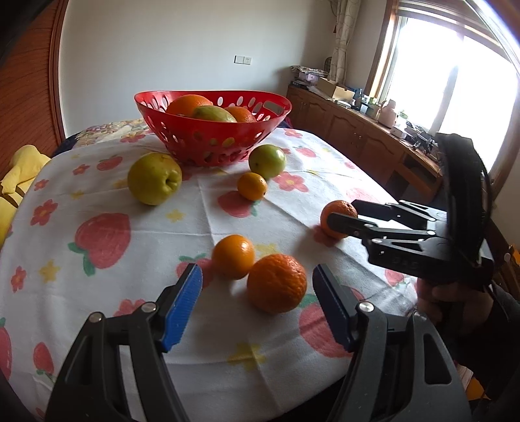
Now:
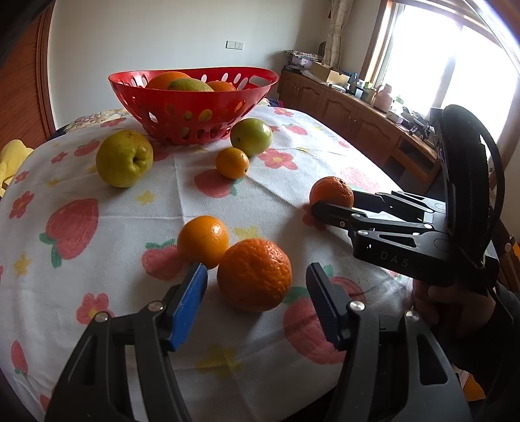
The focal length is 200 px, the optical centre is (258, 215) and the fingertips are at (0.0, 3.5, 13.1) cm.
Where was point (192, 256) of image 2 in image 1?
[225, 268]
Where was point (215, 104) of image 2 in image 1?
[237, 132]
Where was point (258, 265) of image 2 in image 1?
[283, 274]
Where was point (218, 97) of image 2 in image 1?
[240, 127]
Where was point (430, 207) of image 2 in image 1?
[432, 216]
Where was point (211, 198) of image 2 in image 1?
[235, 218]
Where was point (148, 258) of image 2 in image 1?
[182, 269]
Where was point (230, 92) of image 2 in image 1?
[251, 122]
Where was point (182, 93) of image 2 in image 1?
[209, 122]
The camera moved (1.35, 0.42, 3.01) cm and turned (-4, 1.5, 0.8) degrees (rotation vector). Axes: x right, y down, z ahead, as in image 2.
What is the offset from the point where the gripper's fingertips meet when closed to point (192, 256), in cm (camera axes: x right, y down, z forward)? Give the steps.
Same point in image 1: (225, 268)
Lens distortion: too large to triangulate
Depth: about 12.0 cm
Right of the camera: about -4.2 cm
Down from the camera: about 2.6 cm
Offset = (right, down, depth) - fingertips = (-4.2, 2.6, 12.0) - (0.0, 3.5, 13.1) = (-4.2, -0.9, -1.1) cm
Between the fingers? maybe
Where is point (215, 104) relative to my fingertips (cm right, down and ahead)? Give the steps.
Same point in image 1: (237, 132)
Lens distortion: too large to triangulate
Depth: about 17.8 cm
Right of the camera: about -4.4 cm
Down from the camera: about -11.4 cm
Offset = (right, down, depth) - fingertips = (-4.4, -11.4, 17.8) - (0.0, 3.5, 13.1) = (-4.4, -14.9, 4.7) cm
Between the fingers? no
